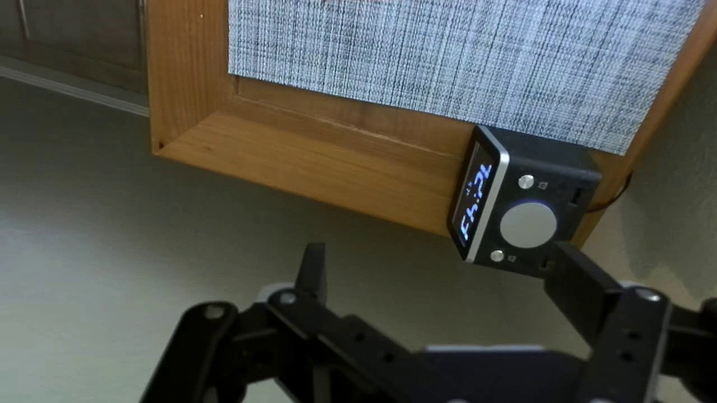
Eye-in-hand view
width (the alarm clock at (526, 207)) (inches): 4
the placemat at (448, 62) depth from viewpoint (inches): 12
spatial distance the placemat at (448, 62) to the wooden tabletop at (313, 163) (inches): 6
